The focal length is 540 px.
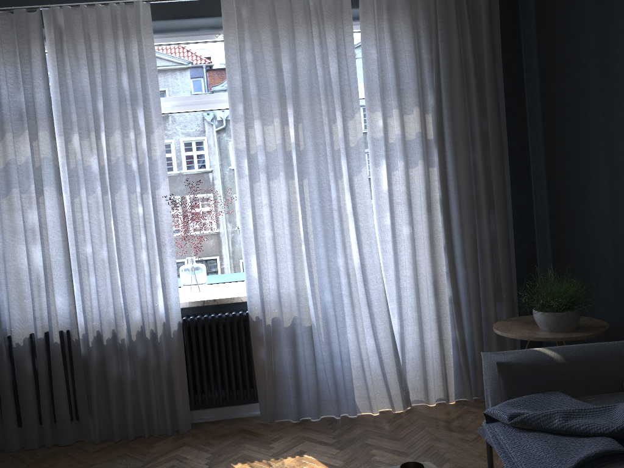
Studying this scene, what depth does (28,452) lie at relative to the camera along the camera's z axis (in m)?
3.43

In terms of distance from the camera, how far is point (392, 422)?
3.39 m

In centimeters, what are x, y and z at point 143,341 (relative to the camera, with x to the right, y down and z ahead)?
(-109, 64, 351)

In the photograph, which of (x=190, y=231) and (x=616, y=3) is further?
(x=190, y=231)

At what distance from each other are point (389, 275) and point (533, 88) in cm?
162

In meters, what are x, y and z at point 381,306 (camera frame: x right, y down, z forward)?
(0.46, 0.42, 3.55)

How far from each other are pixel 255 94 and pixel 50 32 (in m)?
1.33

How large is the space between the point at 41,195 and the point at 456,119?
272 centimetres

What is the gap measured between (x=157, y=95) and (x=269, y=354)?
182 cm

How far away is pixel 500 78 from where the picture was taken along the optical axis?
3619 mm

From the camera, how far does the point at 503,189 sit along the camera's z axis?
11.8ft

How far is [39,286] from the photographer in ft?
11.4

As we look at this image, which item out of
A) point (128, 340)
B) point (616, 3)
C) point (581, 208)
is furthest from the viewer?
point (128, 340)

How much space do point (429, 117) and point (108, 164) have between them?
2.08 meters

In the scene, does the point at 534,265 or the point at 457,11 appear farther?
the point at 534,265

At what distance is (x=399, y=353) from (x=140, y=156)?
2.12 meters

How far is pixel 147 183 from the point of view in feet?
11.3

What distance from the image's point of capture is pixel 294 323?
356 centimetres

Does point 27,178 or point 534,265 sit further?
point 534,265

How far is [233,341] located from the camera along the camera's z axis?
3716mm

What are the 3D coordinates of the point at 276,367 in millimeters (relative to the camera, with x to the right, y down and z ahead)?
(-236, 827, 3570)

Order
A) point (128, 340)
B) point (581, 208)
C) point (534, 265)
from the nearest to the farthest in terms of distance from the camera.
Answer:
1. point (581, 208)
2. point (128, 340)
3. point (534, 265)

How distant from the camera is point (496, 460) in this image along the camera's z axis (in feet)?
9.08
